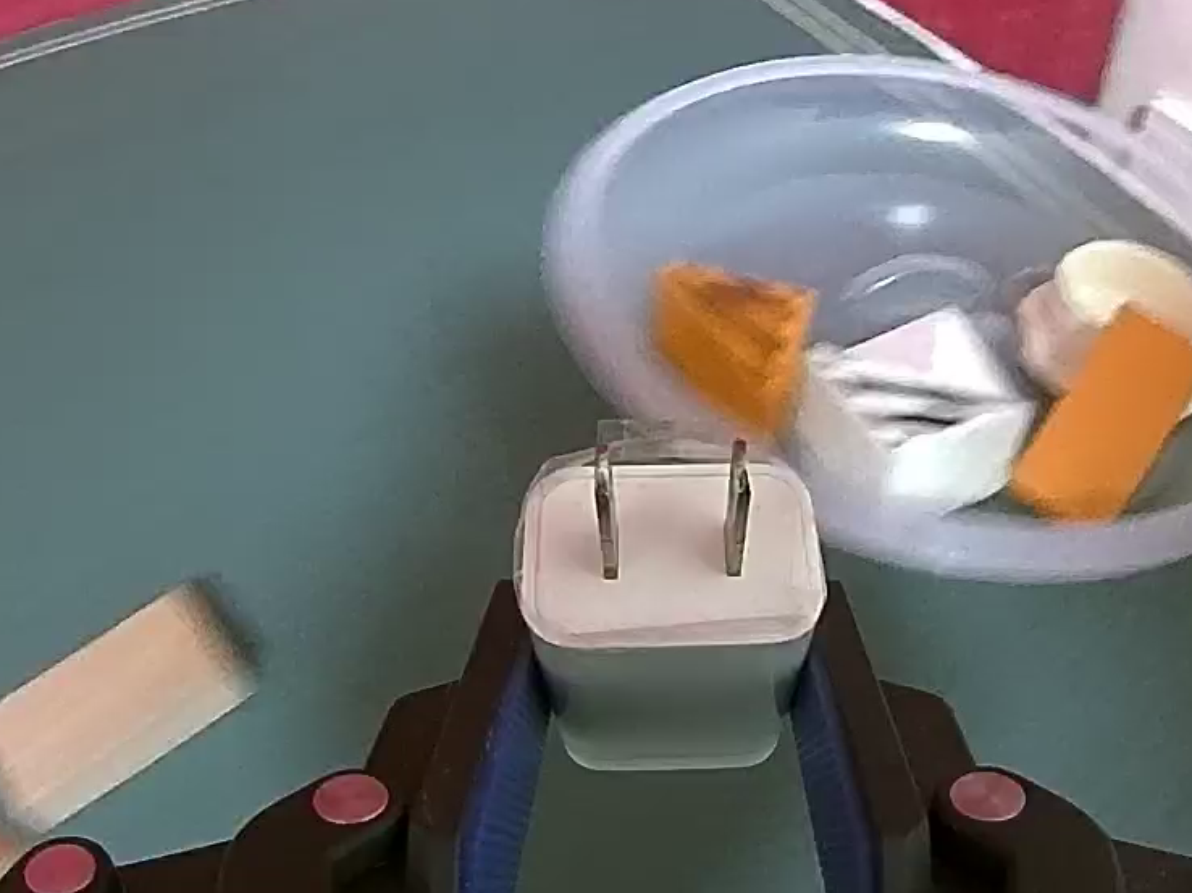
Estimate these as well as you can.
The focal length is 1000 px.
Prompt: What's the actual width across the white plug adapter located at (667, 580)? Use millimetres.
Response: Roughly 31 millimetres

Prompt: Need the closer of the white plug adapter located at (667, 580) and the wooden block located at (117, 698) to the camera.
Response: The white plug adapter

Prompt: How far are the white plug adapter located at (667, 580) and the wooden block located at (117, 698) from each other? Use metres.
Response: Roughly 0.146 metres

